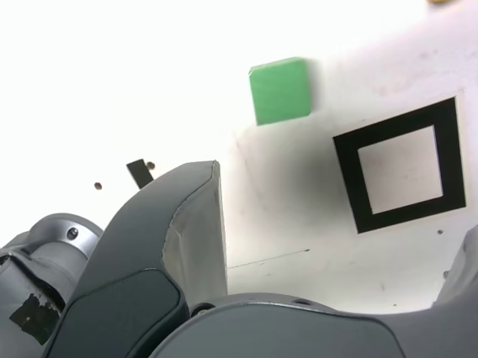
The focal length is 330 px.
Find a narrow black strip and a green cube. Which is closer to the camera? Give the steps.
Narrow black strip: pixel (138, 169), depth ≈ 32.5 cm
Green cube: pixel (280, 86), depth ≈ 23.4 cm
Compare the depths: 23.4 < 32.5
Closer: green cube
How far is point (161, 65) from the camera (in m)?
0.277
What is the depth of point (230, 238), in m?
0.348
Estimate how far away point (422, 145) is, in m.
0.279
